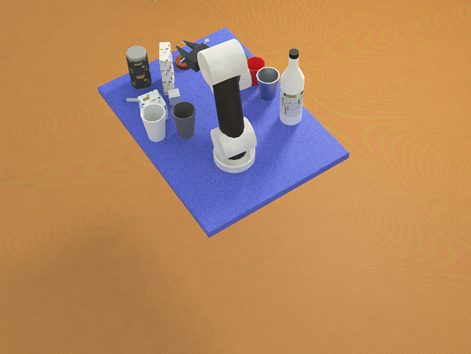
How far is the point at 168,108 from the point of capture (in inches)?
98.92

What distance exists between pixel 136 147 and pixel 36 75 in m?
0.731

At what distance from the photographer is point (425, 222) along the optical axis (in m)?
3.104

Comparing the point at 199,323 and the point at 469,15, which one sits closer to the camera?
the point at 199,323

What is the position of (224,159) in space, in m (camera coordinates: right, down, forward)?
(-0.034, -0.054, 2.279)

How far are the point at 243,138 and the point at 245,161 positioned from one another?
95mm

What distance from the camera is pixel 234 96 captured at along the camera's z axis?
2145 mm

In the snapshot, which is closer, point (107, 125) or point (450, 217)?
point (450, 217)

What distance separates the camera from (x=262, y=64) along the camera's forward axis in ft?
8.312

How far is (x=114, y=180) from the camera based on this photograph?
3.282 m

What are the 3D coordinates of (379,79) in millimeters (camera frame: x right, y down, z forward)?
(718, -487, 3613)

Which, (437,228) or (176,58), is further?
(437,228)

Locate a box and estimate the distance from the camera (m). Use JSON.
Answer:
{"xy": [166, 66], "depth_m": 2.438}

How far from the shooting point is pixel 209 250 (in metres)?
3.049

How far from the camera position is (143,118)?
2.376 meters

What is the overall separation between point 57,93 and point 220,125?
163.8 cm

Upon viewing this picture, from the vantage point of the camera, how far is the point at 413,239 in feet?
10.023

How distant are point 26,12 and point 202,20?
0.976 metres
